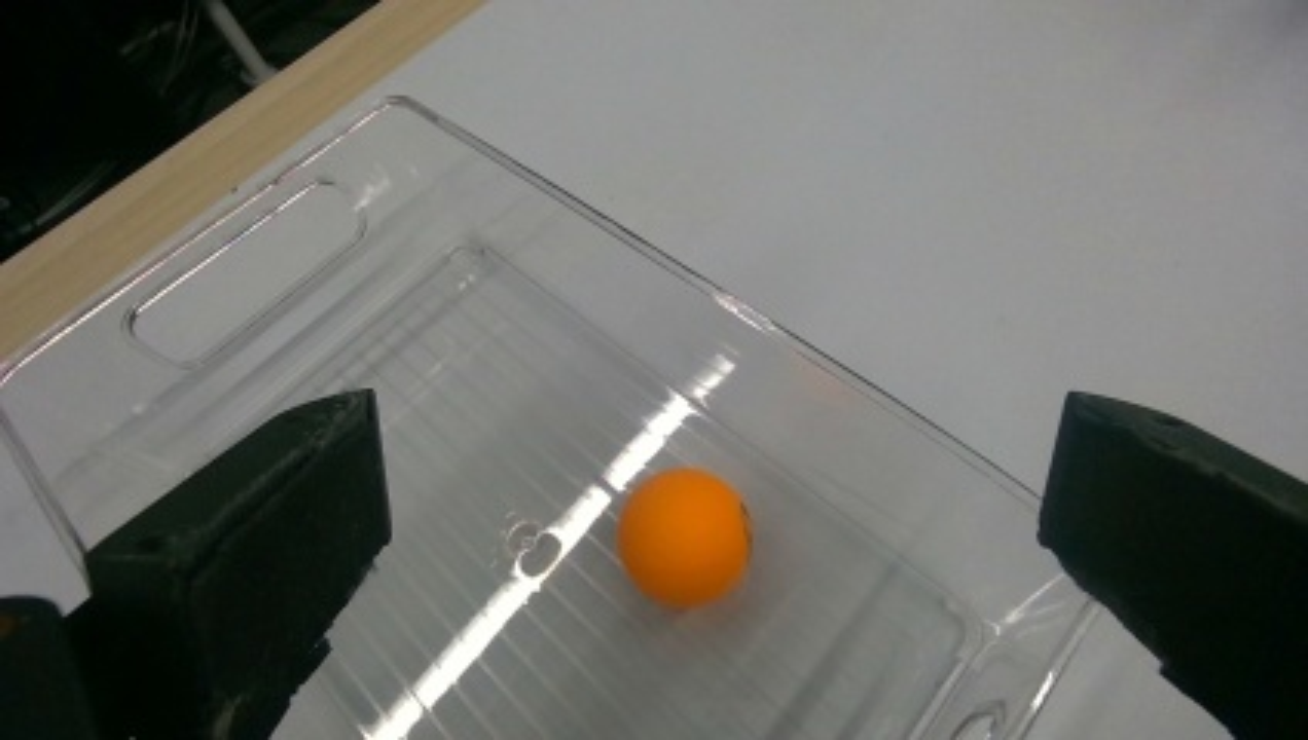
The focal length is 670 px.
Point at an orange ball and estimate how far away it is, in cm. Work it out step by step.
Position in the image: (683, 522)
Edge pixels: (684, 470), (684, 605)
Span in pixels = 605 - 470 = 135 px
Physical span ≈ 3.8 cm
Depth = focal length · physical span / span in pixels = 670 · 3.8 / 135 = 18.9 cm
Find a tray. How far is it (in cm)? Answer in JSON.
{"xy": [411, 275], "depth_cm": 30.0}
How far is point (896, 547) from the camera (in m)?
0.22
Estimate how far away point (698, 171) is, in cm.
31.2
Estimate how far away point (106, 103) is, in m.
1.12
